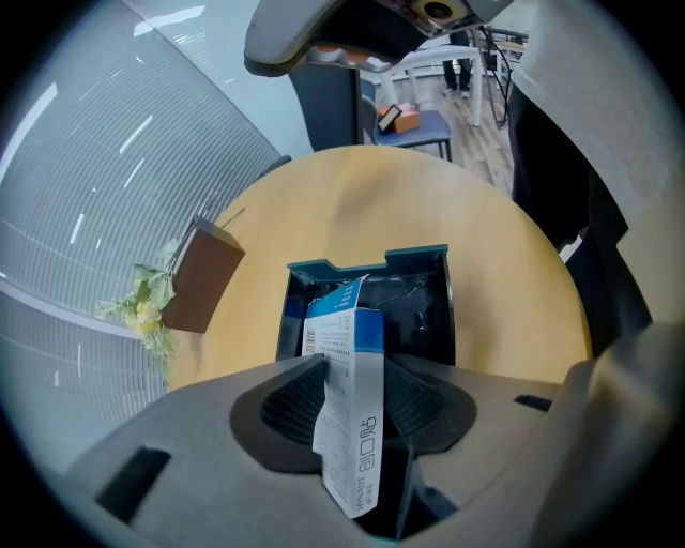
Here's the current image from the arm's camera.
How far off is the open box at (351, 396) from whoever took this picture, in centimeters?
7.7 cm
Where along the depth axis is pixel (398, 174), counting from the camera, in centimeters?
18.7 cm
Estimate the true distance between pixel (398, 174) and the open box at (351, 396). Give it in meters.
0.236 m
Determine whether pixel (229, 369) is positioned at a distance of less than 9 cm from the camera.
no
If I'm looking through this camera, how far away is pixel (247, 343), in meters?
0.199 m
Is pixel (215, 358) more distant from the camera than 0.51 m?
no
